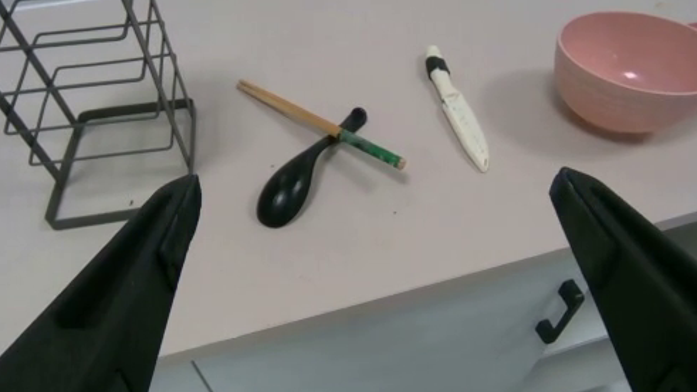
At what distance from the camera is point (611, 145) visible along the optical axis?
1.431 ft

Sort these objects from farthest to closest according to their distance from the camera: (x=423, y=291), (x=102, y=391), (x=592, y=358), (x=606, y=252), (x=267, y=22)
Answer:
(x=592, y=358), (x=267, y=22), (x=423, y=291), (x=606, y=252), (x=102, y=391)

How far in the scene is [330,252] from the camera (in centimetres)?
35.1

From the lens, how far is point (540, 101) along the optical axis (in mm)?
488

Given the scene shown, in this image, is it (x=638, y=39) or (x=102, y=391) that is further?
(x=638, y=39)

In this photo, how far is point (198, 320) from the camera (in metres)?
0.31

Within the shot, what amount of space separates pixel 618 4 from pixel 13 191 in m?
0.77

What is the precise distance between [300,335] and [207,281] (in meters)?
0.08

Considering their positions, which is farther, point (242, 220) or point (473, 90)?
point (473, 90)

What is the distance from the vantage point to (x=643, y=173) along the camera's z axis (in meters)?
0.41

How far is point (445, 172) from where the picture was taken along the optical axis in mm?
411

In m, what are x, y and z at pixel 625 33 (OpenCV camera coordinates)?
(0.285, -0.167, 0.479)

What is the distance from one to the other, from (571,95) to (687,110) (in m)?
0.09

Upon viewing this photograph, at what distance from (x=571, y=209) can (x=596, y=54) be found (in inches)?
17.57

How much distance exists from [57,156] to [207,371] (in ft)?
0.83

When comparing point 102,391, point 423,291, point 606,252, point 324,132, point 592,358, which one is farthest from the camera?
point 592,358

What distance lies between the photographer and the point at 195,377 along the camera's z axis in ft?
1.12

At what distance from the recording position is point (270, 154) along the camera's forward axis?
43.2 centimetres

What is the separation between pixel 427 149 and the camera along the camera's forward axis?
0.43 meters

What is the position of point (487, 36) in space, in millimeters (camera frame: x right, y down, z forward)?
(176, -201, 591)

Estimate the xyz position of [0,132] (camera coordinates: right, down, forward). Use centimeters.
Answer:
(-35.1, -6.4, 46.4)

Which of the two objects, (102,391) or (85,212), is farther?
(85,212)

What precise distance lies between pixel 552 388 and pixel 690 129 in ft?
1.99
